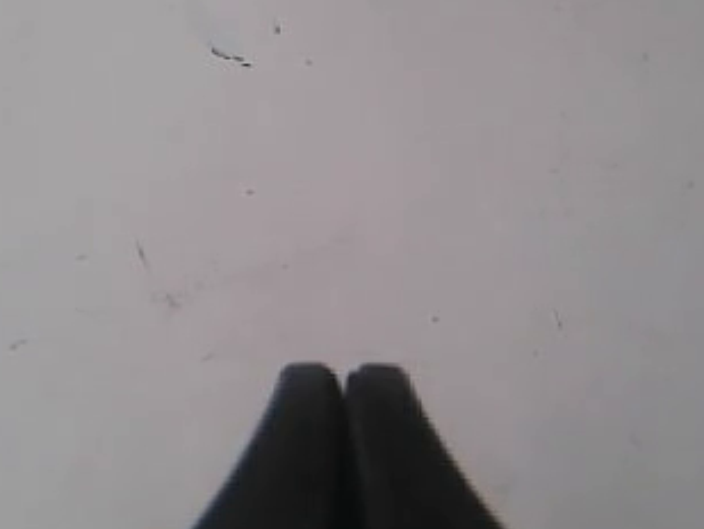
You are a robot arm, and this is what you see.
Where along the depth axis is the spot at pixel (x=383, y=83), counting from the camera? Reply in plain English.
Answer: 30.1 cm or so.
is the spot at pixel (x=668, y=416) behind the spot at pixel (x=516, y=197) depth-wise
Answer yes or no.
Answer: no
Estimate depth: the spot at pixel (x=680, y=493). Reply in plain English.
Answer: I'd estimate 22.9 cm.
Between the spot at pixel (x=664, y=87) and the spot at pixel (x=160, y=131), how far is it? Reply in plain English.
Answer: approx 13.4 cm
For this image, determine the depth of the spot at pixel (x=160, y=131). Reply in plain English.
Answer: Approximately 29.4 cm.
What's the distance to the spot at pixel (x=664, y=87) from the camera position? Reply in plain English.
Answer: The spot at pixel (x=664, y=87) sits about 29.5 cm away.
